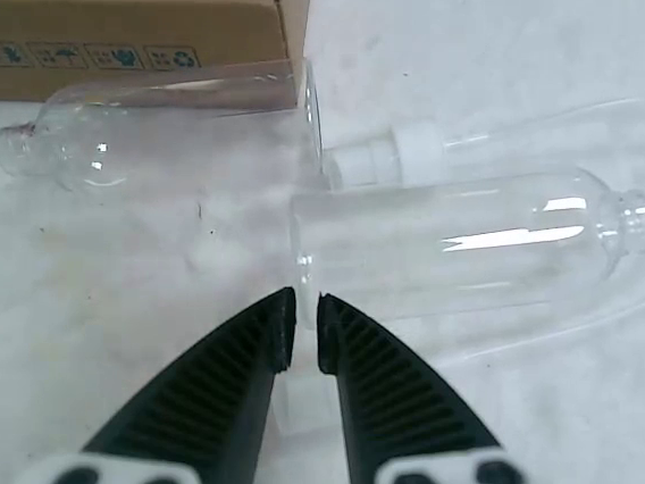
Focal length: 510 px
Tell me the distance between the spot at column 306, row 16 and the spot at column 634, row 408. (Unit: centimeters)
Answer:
20.3 cm
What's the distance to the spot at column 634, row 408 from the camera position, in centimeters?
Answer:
15.8 cm
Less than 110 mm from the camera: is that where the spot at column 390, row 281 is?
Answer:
No
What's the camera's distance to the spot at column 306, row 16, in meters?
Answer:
0.237 m
